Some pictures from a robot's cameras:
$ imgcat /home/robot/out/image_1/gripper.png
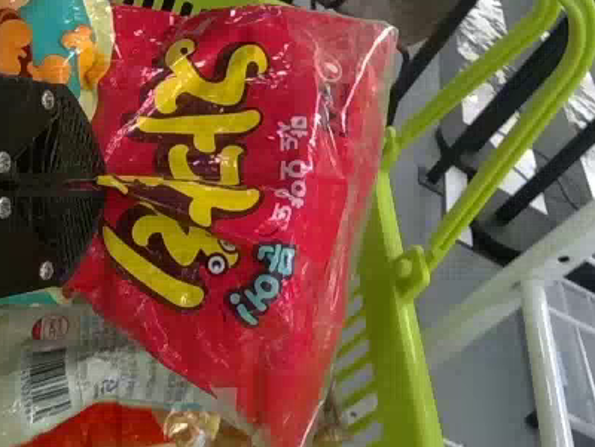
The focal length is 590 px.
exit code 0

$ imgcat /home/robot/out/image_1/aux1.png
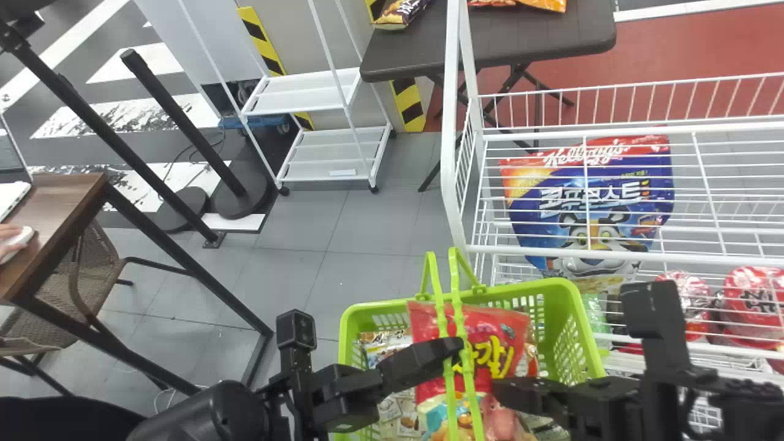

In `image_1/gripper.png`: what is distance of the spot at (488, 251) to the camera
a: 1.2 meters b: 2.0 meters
b
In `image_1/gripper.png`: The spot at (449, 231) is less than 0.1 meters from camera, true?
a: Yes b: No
b
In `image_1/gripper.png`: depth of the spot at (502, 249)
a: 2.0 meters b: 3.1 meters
a
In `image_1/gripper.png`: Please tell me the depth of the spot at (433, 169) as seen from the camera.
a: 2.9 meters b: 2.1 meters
b
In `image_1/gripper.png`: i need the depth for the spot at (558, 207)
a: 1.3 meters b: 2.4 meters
b
